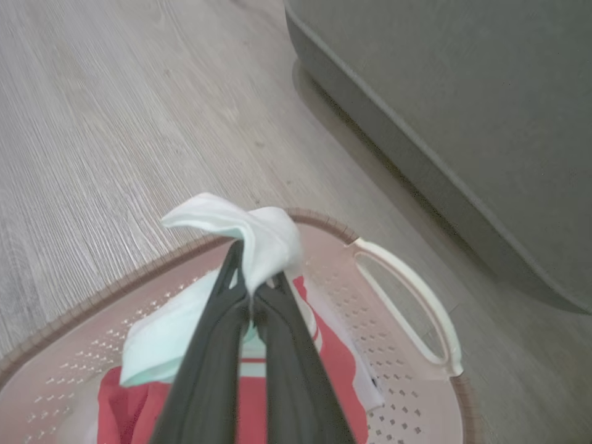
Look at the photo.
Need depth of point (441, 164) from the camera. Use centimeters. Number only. 34.4
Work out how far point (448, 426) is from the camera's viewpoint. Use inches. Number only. 8.7
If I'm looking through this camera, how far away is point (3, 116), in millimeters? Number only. 359
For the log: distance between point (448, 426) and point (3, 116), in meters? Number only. 0.605
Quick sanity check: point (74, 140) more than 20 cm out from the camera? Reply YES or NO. YES
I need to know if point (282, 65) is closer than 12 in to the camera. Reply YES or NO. NO
